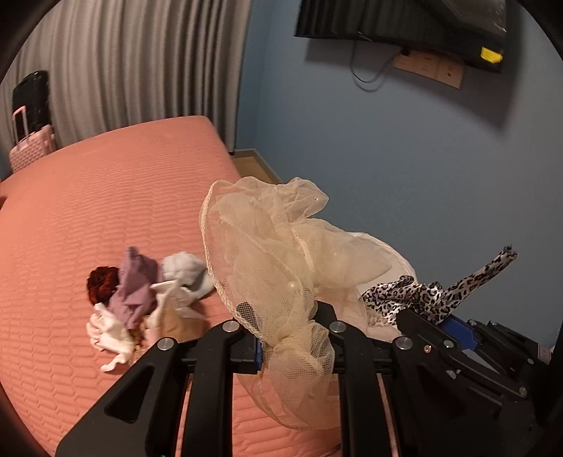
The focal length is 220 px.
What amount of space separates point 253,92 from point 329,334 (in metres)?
1.81

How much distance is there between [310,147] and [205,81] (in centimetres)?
97.4

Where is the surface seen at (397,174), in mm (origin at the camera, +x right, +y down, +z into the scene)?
(386, -194, 669)

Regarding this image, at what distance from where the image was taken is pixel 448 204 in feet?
1.70

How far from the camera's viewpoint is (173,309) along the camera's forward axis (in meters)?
0.23

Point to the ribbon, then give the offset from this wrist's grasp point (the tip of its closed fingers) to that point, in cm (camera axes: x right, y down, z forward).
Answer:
(436, 291), offset (9.6, 0.5, -2.0)

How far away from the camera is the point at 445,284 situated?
56.1 centimetres

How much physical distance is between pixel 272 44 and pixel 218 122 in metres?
0.77

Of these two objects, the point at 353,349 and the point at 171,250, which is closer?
the point at 353,349

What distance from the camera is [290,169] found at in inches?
52.75

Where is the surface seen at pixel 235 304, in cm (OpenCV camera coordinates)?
(-2.2, 3.2, 8.6)

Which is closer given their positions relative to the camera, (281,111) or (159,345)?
(159,345)

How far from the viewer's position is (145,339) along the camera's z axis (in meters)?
0.23

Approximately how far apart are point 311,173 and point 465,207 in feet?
2.67

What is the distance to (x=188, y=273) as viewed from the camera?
30.2 centimetres

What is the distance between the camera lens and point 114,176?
52.1cm

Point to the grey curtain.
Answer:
(140,70)

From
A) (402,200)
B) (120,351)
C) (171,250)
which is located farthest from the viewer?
(402,200)

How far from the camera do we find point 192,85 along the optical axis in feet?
3.97

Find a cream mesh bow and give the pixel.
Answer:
(277, 260)

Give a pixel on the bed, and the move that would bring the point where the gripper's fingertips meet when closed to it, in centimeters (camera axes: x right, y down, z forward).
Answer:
(105, 196), offset (-51.3, -12.9, 31.7)

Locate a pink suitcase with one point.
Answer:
(30, 148)
